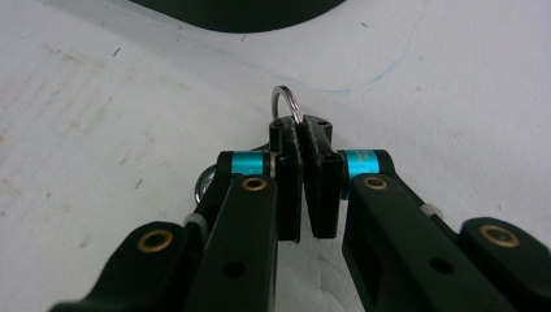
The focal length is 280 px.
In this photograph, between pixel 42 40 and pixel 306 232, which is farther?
pixel 42 40

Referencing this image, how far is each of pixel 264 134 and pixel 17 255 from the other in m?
0.118

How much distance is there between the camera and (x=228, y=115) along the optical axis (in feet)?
0.426

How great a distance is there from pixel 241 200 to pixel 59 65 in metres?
0.155

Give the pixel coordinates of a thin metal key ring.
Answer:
[290, 100]

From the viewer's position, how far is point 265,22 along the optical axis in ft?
0.461

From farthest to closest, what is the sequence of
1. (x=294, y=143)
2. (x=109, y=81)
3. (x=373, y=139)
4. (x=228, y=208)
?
1. (x=109, y=81)
2. (x=373, y=139)
3. (x=294, y=143)
4. (x=228, y=208)

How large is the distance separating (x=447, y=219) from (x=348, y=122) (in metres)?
0.052

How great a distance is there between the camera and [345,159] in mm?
87

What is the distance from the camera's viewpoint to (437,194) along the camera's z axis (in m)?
0.106

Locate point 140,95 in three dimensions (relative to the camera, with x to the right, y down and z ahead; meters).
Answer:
(-0.067, -0.030, 0.141)

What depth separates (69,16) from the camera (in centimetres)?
17.0

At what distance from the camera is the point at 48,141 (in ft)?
0.454

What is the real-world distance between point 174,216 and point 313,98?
0.078 m

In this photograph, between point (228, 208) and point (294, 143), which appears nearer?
point (228, 208)

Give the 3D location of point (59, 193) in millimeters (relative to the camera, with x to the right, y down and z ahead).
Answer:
(-98, 17, 127)

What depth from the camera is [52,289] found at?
0.114m

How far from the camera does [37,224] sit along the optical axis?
0.124 meters
